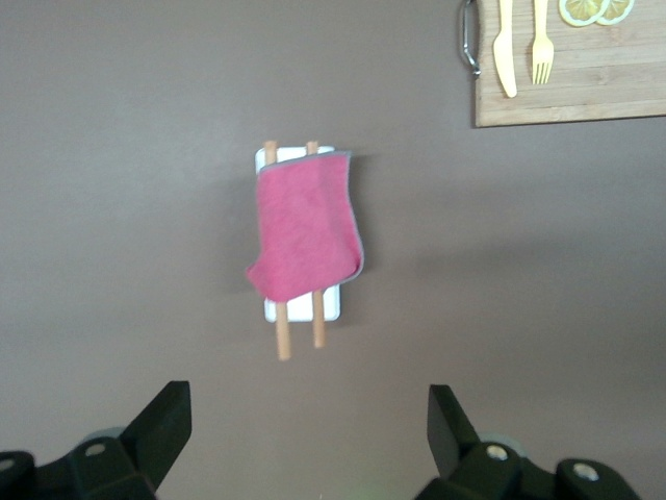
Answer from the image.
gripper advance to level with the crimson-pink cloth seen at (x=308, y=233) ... 0.29 m.
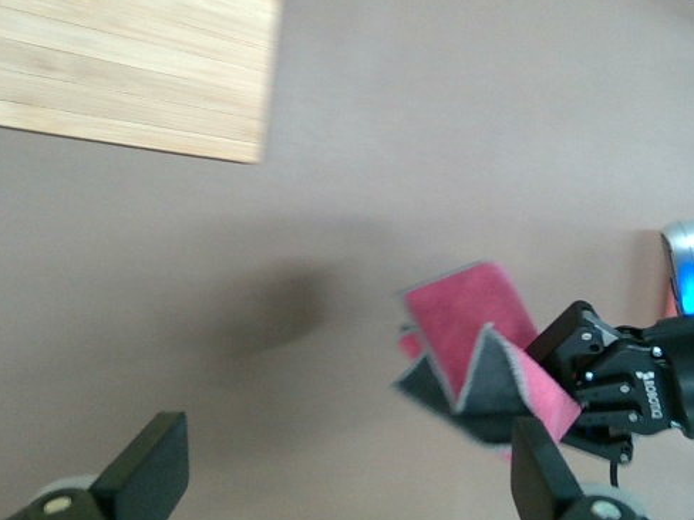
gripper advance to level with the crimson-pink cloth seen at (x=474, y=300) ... 0.23 m.
